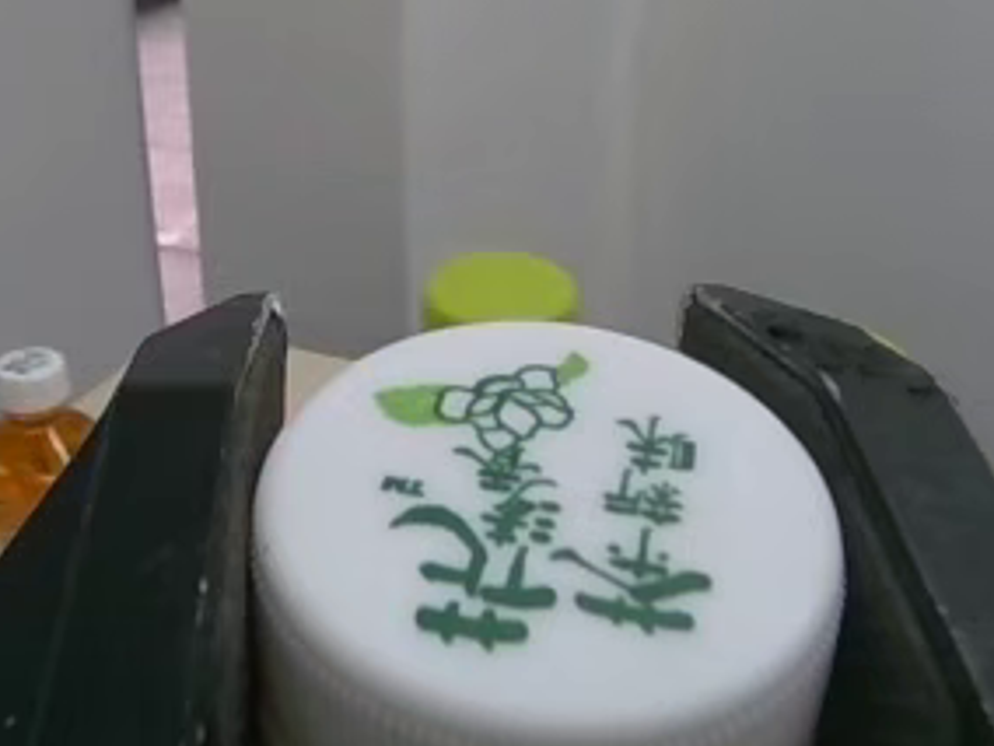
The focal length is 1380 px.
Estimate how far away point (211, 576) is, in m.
0.065
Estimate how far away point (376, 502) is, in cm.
7.2
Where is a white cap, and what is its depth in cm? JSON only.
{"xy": [551, 565], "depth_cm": 6.8}
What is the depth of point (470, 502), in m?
0.072
